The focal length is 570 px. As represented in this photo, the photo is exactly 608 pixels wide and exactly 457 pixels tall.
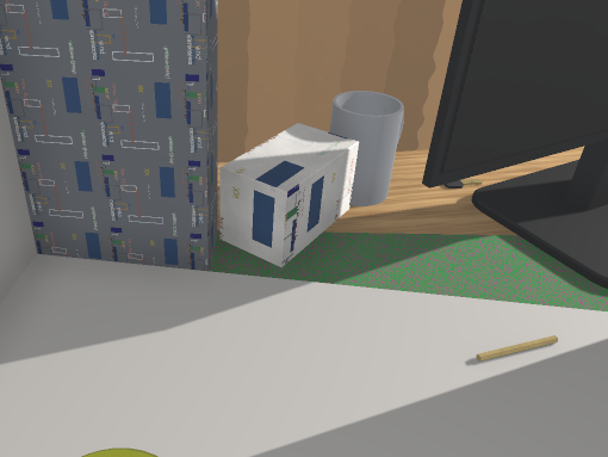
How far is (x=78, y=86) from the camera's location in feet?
1.21

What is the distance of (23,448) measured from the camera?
0.30 metres

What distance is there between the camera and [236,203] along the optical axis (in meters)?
0.47

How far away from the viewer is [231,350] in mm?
379

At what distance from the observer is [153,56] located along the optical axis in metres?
0.36

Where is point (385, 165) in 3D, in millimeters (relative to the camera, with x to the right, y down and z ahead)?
(78, -61, 556)

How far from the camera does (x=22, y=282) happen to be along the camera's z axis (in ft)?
1.36

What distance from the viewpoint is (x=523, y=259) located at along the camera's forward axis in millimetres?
520

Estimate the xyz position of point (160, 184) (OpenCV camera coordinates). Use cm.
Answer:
(-10.7, -3.3, 41.2)

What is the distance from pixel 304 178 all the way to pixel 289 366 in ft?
0.51

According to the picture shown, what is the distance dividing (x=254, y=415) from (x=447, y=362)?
13.6 centimetres

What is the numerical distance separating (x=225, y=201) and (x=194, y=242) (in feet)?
0.18

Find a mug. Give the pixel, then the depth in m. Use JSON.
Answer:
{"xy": [370, 140], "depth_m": 0.533}

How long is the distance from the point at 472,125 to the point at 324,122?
1.539 feet

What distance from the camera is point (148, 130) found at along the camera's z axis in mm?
388

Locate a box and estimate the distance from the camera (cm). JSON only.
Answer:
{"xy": [286, 192], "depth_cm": 43.7}
